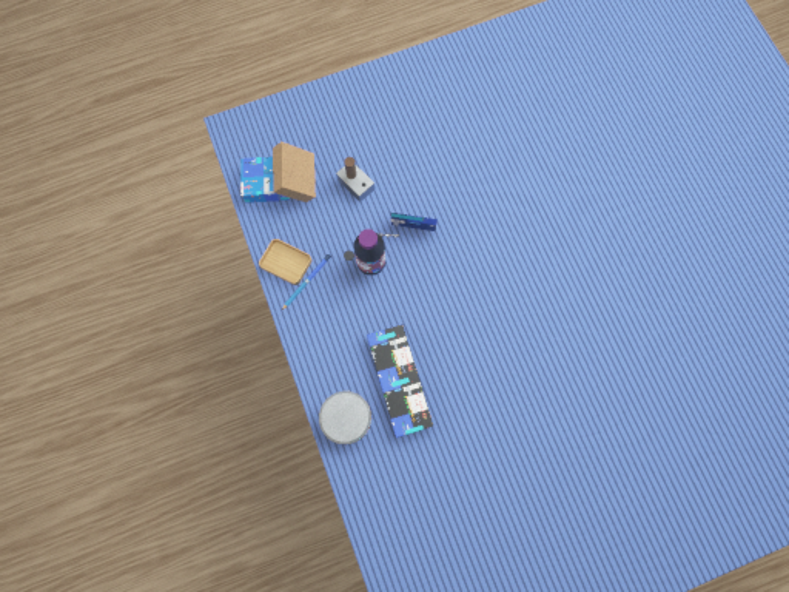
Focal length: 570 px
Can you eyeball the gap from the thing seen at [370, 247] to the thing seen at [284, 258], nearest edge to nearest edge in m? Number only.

0.08

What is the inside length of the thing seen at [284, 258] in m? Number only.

0.08

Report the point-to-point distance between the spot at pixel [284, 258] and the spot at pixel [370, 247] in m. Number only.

0.20

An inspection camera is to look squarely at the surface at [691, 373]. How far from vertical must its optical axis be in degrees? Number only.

0

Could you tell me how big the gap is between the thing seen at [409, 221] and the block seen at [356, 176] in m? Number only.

0.06

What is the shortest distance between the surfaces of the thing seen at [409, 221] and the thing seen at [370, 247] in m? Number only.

0.05

